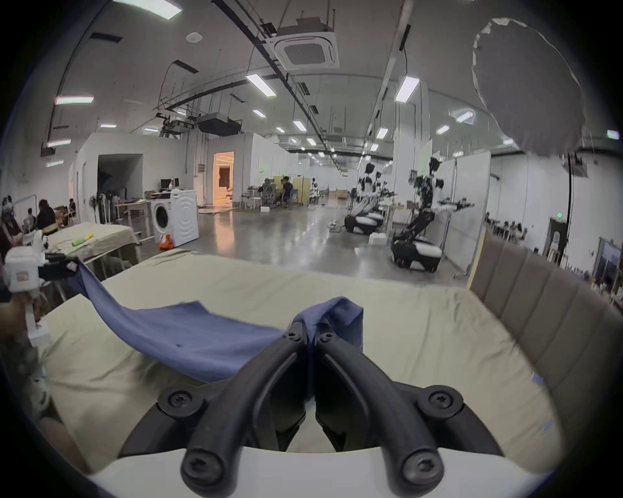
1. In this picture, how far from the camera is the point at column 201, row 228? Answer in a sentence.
The camera sees the point at column 201, row 228 at a depth of 3.58 m.
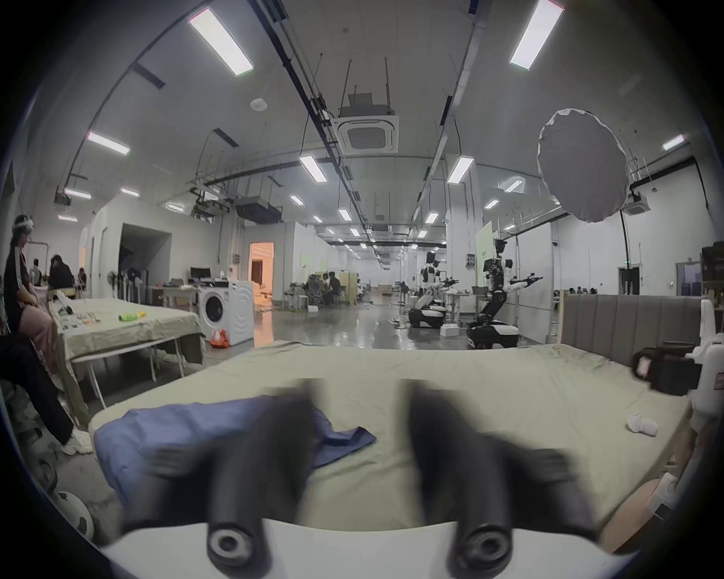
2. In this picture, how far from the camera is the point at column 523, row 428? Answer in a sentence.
The camera sees the point at column 523, row 428 at a depth of 0.37 m.
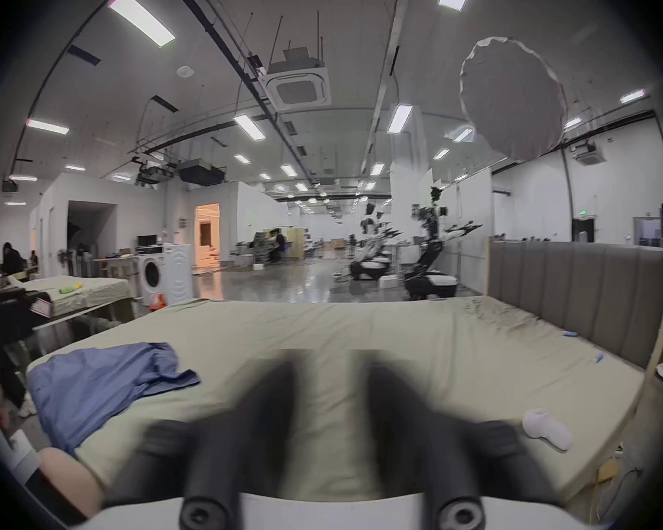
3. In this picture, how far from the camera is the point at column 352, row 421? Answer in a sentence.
The camera sees the point at column 352, row 421 at a depth of 0.34 m.
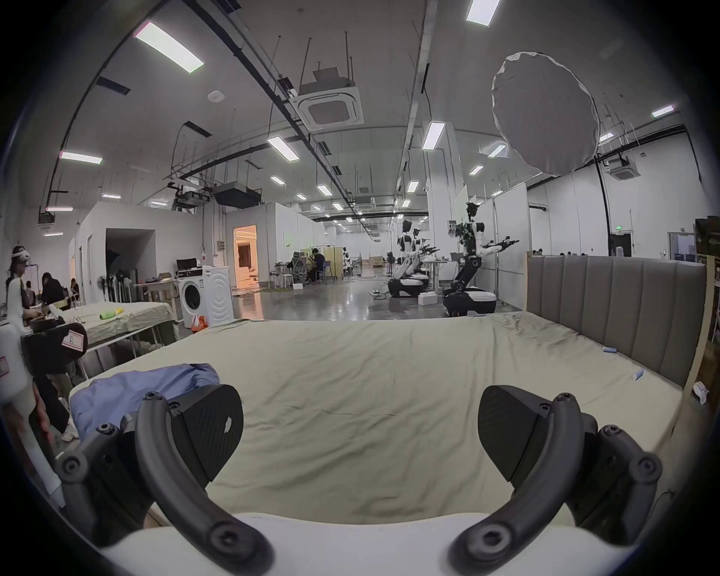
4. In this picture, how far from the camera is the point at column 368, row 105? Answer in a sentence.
The camera sees the point at column 368, row 105 at a depth of 4.67 m.
